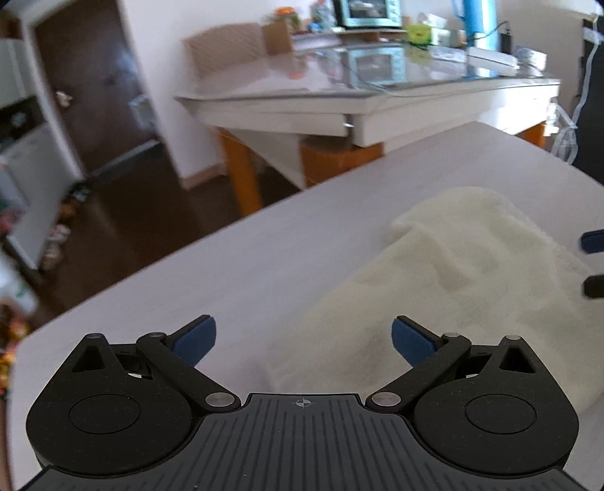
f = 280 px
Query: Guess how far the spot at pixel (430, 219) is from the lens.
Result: approx. 23.0 cm
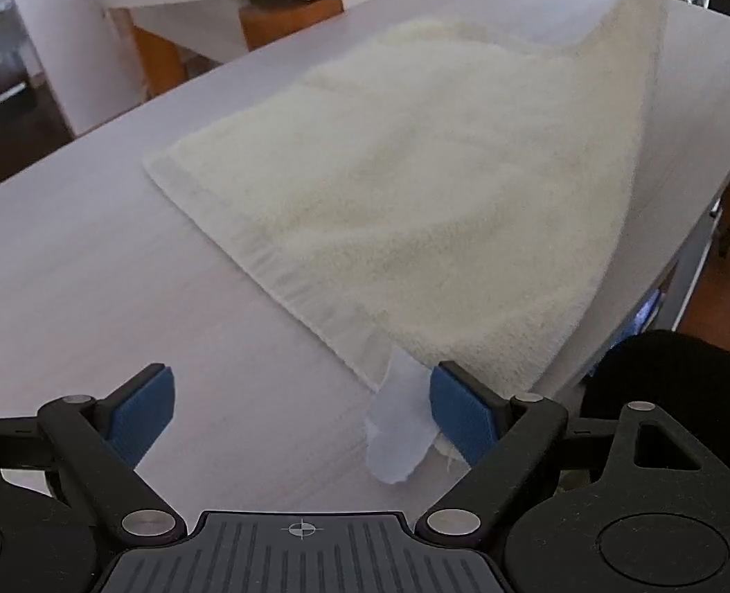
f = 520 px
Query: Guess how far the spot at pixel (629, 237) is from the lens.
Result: approx. 20.6 cm
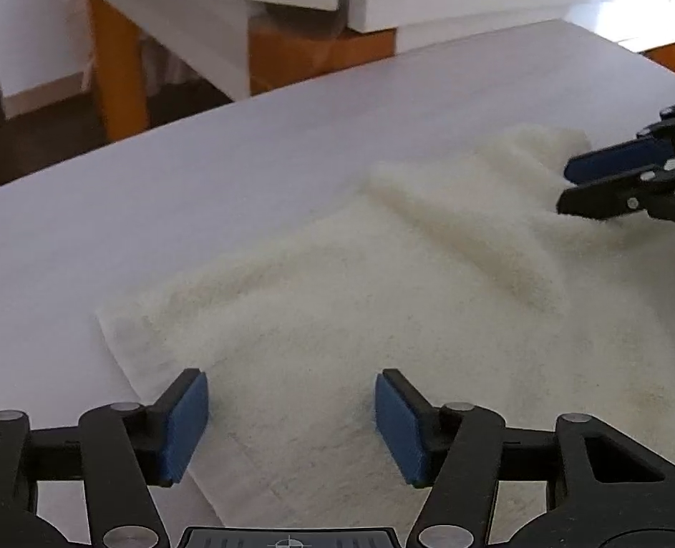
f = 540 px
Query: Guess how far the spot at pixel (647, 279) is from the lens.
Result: approx. 21.6 cm
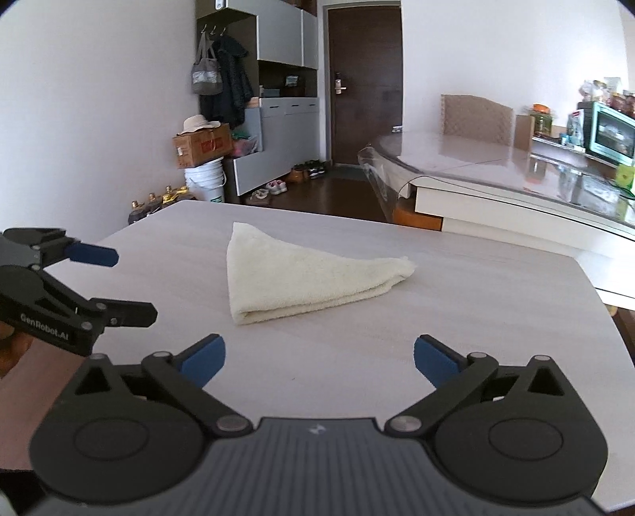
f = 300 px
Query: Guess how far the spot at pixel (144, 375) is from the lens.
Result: approx. 7.2 cm
